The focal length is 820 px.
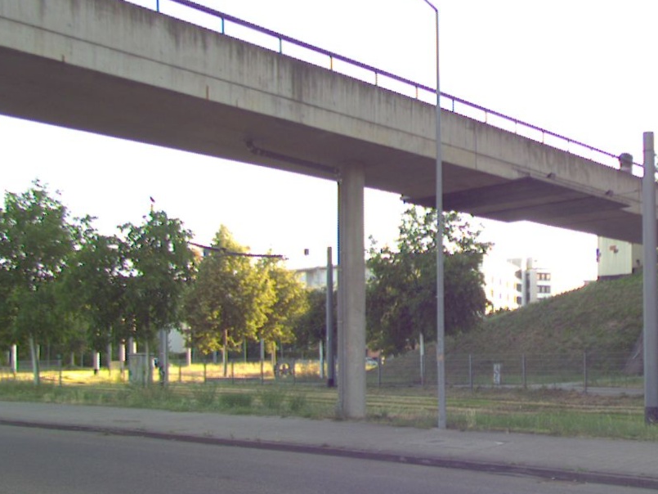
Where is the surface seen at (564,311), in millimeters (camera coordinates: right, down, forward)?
(13503, 3468, 45357)

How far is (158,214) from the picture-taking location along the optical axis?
27.4 metres

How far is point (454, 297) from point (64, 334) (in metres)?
15.2

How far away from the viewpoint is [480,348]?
45.2 m

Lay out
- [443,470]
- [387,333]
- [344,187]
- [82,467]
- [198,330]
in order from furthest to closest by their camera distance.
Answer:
[198,330], [387,333], [344,187], [82,467], [443,470]

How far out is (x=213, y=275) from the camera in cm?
5780

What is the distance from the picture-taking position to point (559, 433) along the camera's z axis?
45.9ft

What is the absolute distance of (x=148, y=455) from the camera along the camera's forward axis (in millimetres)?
13551

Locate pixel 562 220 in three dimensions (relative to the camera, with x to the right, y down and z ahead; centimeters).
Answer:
(784, -90, 2676)

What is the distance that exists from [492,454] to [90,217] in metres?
25.8

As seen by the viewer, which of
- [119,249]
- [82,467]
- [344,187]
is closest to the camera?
[82,467]

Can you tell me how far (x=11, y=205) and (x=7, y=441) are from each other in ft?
59.6

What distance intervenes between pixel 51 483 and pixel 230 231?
4955cm

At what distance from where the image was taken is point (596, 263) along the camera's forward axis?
156 feet

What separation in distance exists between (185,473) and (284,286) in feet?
174

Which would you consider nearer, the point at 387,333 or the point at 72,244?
the point at 72,244

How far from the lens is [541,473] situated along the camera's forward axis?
10.5 meters

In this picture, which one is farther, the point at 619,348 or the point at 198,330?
the point at 198,330

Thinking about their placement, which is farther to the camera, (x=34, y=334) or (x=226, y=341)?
(x=226, y=341)

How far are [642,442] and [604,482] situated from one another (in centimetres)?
354

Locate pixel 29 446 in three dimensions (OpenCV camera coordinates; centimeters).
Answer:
(-527, 349, 1523)

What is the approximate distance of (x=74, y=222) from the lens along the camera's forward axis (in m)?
34.1

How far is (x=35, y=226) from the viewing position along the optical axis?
107ft
